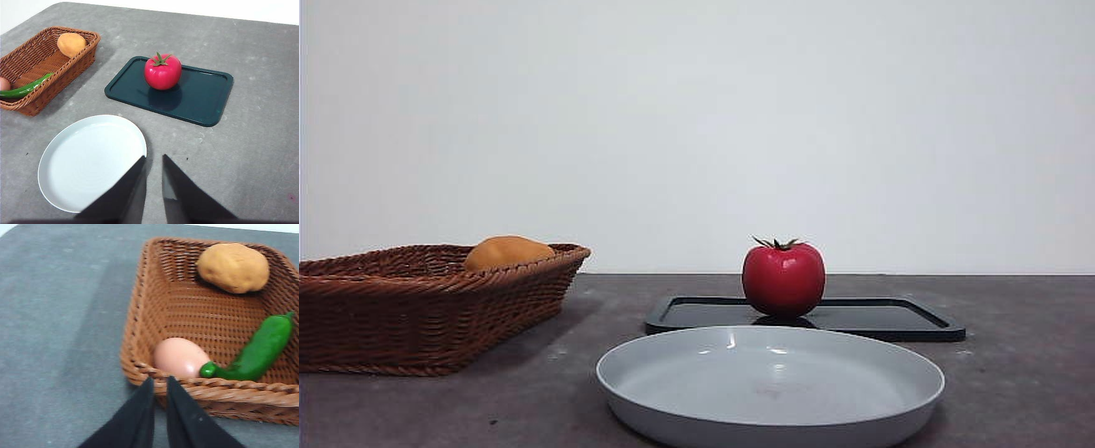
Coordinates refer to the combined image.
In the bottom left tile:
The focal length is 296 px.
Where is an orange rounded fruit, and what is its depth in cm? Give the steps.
Location: (233, 267)
Edge pixels: (202, 253), (266, 282)
Apparent span = √((266 − 202)² + (282 − 253)²) = 70 px
Real span ≈ 9.2 cm
Distance from the camera = focal length × real span / apparent span = 296 × 9.2 / 70 = 38.9 cm
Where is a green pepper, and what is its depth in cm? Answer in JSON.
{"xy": [260, 348], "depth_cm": 27.6}
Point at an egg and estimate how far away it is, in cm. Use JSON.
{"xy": [180, 356], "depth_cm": 24.5}
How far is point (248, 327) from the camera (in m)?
0.349
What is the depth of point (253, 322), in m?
0.360
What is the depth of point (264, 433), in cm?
24.3
